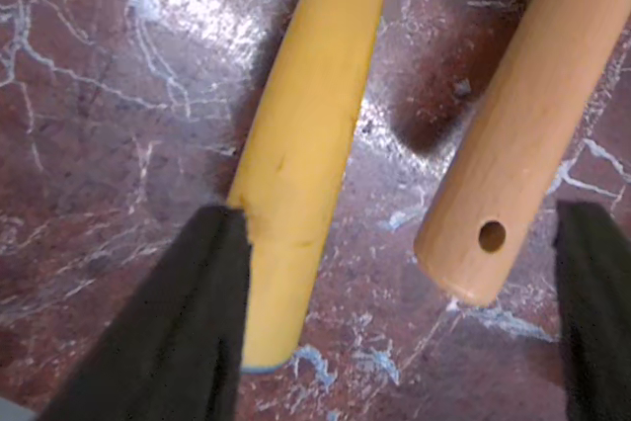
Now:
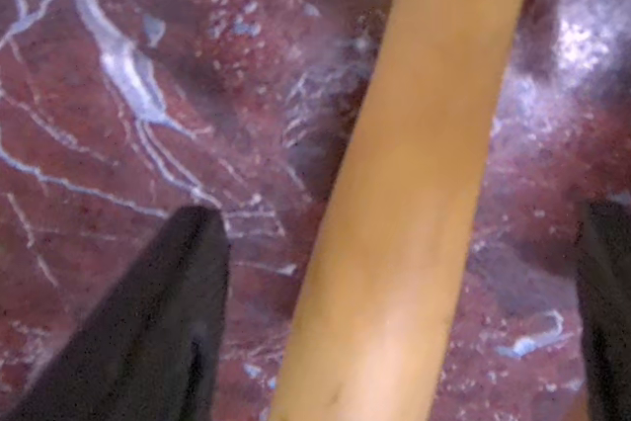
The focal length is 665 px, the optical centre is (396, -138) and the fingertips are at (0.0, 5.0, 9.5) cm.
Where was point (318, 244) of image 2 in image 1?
[274, 66]
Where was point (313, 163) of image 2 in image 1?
[259, 56]
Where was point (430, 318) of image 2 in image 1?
[341, 110]
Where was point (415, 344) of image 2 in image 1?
[332, 125]
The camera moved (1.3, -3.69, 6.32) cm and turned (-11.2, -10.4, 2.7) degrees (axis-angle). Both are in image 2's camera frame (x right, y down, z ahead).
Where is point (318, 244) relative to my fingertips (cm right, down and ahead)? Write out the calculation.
In image 1: (274, 66)
Lens distortion: small
Corrected for the turn = (274, 66) rotated by (11.2, 10.4, -2.7) degrees = (405, -70)
Disparity in y = -70 − 244 = -314 px
Pixels from centre = -70 − (-138) = 68 px
Depth = (focal length × move down − pixels from centre × move ahead) / disparity = (665 × (-3.69) − 68 × 6.32) / (-314) = (-2453.85 − 429.76) / (-314) = -2883.61 / (-314) = 9.2 cm
Right of the camera ≈ -1.1 cm
Down from the camera ≈ 4.9 cm
From the fingertips = (right, down, depth) − fingertips = (-1.1, 4.9, 9.2) − (0.0, 5.0, 9.5) = (-1.1, -0.1, -0.3) cm
Between the fingers? yes
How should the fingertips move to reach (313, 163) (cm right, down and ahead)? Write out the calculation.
In image 1: (259, 56)
Lens distortion: small
Corrected for the turn = (259, 56) rotated by (11.2, 10.4, -2.7) degrees = (390, -79)
Disparity in y = -79 − 163 = -242 px
Pixels from centre = -79 − (-138) = 59 px
Depth = (focal length × move down − pixels from centre × move ahead) / disparity = (665 × (-3.69) − 59 × 6.32) / (-242) = (-2453.85 − 372.88) / (-242) = -2826.73 / (-242) = 11.7 cm
Right of the camera ≈ -1.5 cm
Down from the camera ≈ 5.0 cm
From the fingertips = (right, down, depth) − fingertips = (-1.5, 5.0, 11.7) − (0.0, 5.0, 9.5) = (-1.5, 0.0, 2.2) cm
Between the fingers? no
